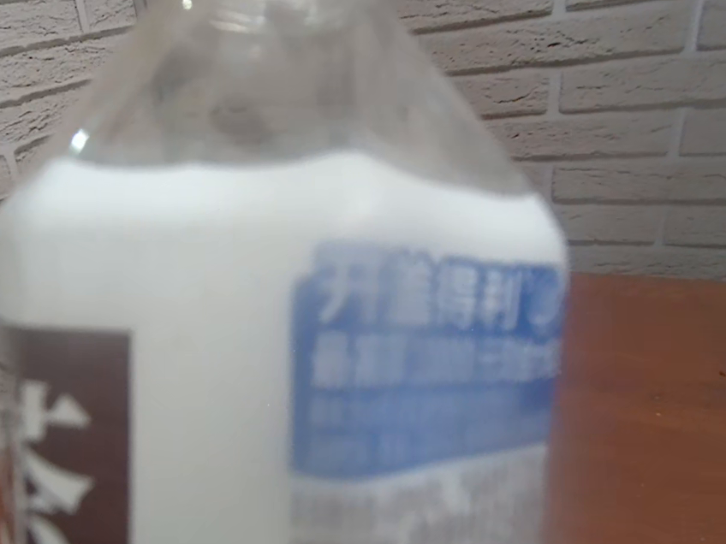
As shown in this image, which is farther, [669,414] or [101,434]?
[669,414]

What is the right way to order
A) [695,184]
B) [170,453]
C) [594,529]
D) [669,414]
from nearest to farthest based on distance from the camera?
[170,453] < [594,529] < [669,414] < [695,184]

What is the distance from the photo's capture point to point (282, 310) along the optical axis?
0.048 meters

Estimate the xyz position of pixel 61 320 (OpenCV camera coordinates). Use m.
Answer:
(-0.027, 0.004, 0.048)

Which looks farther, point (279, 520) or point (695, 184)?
point (695, 184)

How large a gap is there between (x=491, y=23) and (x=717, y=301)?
336mm

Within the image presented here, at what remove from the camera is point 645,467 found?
42.1 centimetres

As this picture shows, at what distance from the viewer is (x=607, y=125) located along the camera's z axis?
671mm

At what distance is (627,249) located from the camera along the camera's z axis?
70.9 centimetres

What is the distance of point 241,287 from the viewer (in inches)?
1.87

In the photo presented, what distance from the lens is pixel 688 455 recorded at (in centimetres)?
42.9

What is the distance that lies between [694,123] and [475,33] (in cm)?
22.5

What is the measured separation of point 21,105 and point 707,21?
2.259 feet

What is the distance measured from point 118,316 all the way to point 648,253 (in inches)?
28.76

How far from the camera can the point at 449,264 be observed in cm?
5.4

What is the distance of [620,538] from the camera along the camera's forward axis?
367mm

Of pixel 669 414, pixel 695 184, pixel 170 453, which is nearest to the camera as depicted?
pixel 170 453

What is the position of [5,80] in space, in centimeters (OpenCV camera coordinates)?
(-39.8, -20.0, 59.6)

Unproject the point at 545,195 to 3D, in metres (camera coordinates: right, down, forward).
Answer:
(0.194, -0.075, 0.716)

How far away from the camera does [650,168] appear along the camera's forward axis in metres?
0.673

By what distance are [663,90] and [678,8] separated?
66 millimetres

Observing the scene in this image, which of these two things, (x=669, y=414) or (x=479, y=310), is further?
(x=669, y=414)

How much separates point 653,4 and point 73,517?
68.6 centimetres
